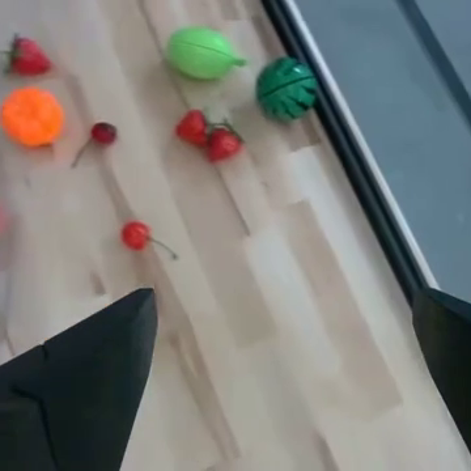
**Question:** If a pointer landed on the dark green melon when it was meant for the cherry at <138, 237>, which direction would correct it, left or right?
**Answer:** left

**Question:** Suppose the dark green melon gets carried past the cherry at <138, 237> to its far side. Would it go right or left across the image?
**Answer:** left

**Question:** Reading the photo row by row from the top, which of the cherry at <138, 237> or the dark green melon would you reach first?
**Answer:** the dark green melon

